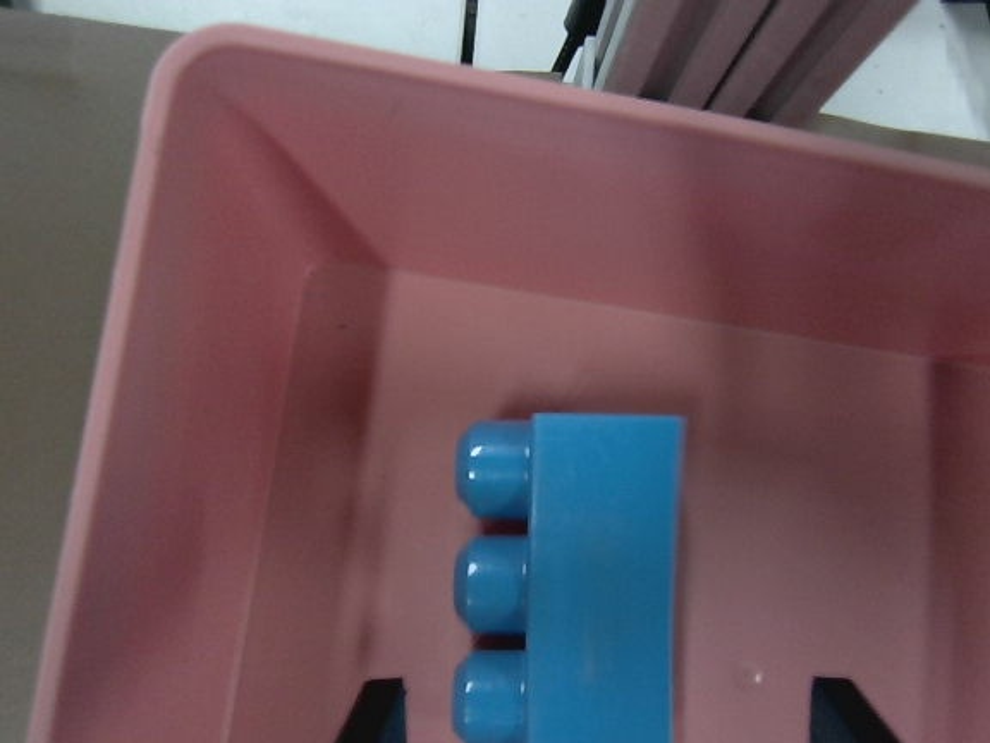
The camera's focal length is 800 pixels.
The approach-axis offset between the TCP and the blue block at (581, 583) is 0.06 meters.
